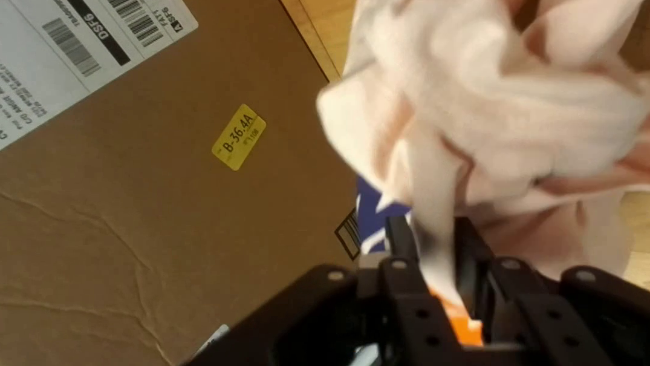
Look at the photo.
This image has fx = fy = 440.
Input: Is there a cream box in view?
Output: no
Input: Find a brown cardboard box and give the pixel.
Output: (170, 207)
